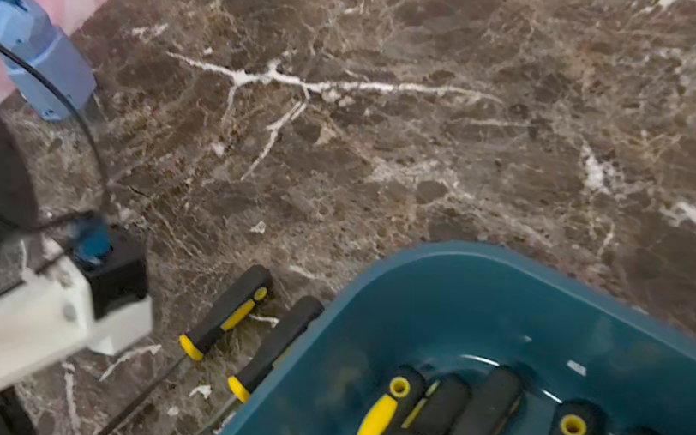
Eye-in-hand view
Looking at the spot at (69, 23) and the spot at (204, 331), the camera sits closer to the spot at (204, 331).
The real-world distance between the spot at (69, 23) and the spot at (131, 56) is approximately 17 cm.
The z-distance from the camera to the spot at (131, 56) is 52 cm.
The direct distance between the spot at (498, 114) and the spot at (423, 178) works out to 6 cm.
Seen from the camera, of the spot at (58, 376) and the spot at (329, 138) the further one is the spot at (329, 138).
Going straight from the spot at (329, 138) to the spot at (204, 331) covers 15 cm.
